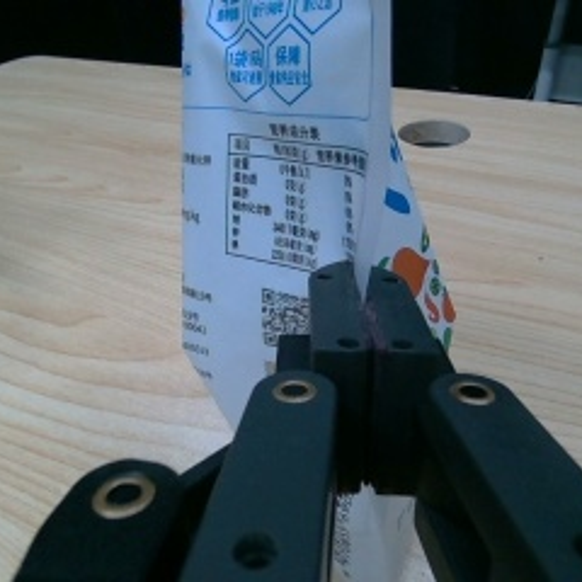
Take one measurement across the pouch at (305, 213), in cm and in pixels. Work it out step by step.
Physical span ≈ 5.8 cm
Opposite edges: (183, 213), (418, 213)
Span in the image = 418 - 183 = 235 px
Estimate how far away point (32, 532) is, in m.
0.159
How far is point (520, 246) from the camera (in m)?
0.257
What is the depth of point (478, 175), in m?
0.317
